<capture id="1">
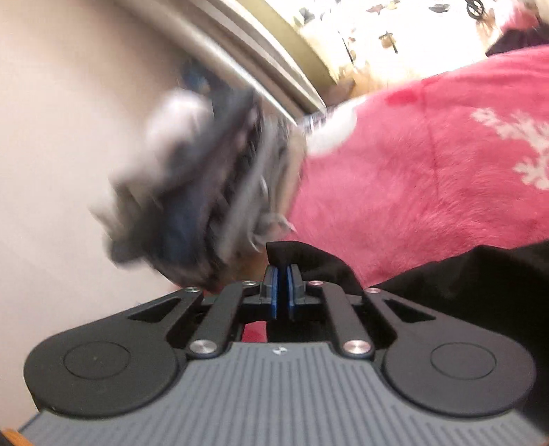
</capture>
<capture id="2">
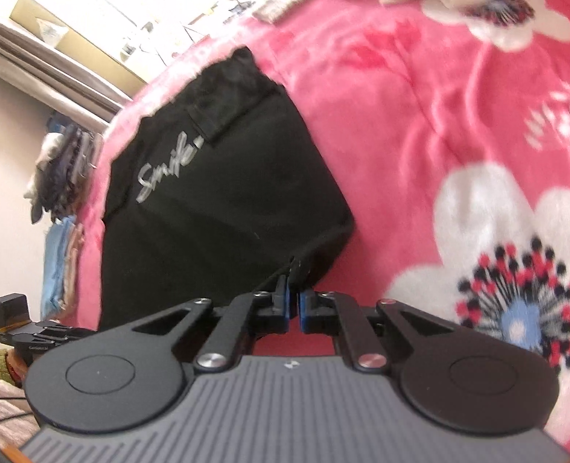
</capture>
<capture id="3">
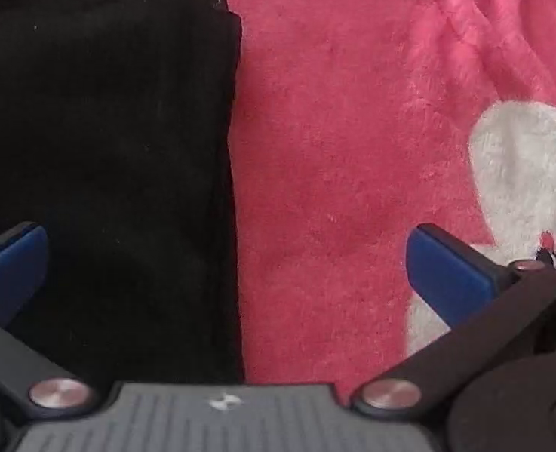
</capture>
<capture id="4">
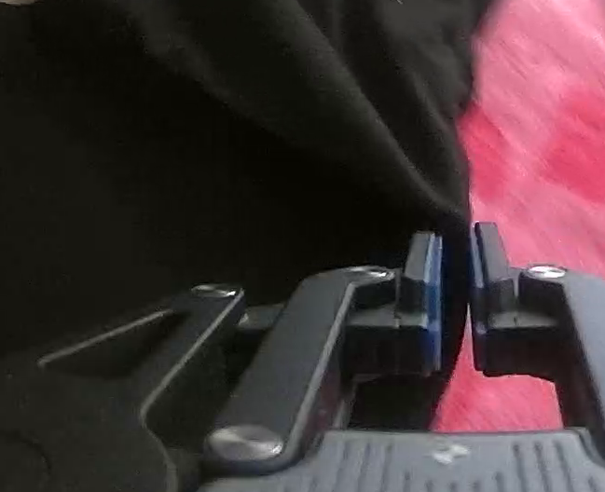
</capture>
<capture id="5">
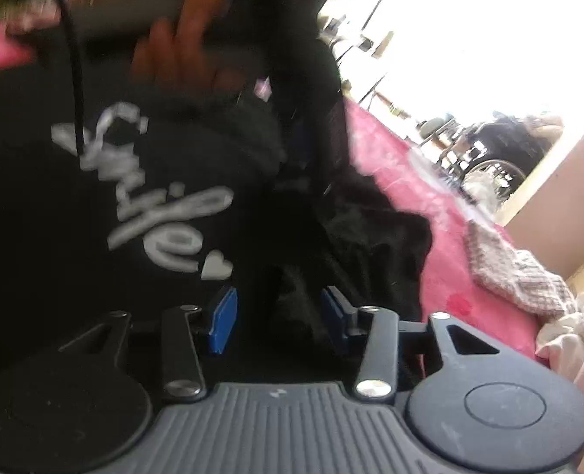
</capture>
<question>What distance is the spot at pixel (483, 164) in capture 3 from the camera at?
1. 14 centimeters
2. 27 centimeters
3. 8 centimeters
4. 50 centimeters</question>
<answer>2. 27 centimeters</answer>
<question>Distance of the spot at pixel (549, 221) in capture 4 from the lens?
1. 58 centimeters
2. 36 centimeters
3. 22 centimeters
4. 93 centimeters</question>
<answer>3. 22 centimeters</answer>
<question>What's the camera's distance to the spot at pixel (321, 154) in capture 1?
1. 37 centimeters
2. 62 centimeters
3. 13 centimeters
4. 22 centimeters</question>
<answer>1. 37 centimeters</answer>
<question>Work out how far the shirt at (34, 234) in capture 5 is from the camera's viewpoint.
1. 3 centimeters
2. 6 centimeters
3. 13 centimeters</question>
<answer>3. 13 centimeters</answer>
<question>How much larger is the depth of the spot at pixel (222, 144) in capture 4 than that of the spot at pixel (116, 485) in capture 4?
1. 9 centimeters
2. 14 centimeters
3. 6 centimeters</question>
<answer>1. 9 centimeters</answer>
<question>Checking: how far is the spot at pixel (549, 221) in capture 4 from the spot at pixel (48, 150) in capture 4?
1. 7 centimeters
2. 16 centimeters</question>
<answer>2. 16 centimeters</answer>
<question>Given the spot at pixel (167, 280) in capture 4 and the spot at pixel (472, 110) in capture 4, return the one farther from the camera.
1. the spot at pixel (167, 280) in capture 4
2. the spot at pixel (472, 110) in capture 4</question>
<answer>2. the spot at pixel (472, 110) in capture 4</answer>
